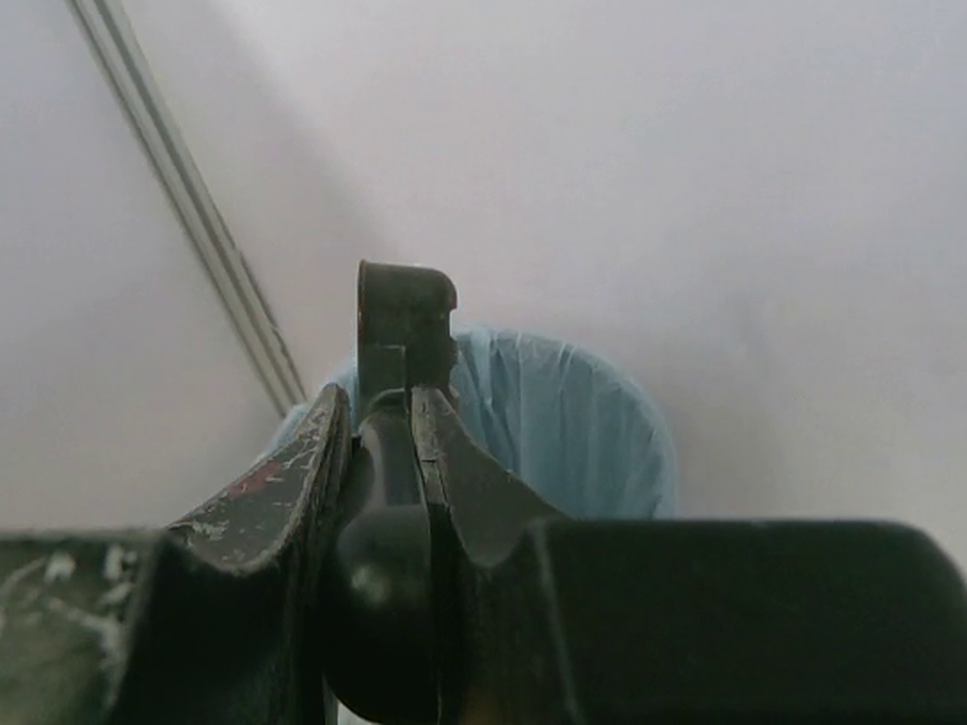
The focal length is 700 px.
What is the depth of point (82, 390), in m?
0.680
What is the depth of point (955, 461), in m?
0.394
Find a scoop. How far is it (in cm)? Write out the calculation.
Pixel: (404, 308)
Opposite edges: (358, 331), (448, 331)
Span in pixels = 448 - 358 = 90 px
Real span ≈ 2.4 cm
Depth = focal length × real span / span in pixels = 700 × 2.4 / 90 = 18.7 cm
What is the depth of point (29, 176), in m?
0.601
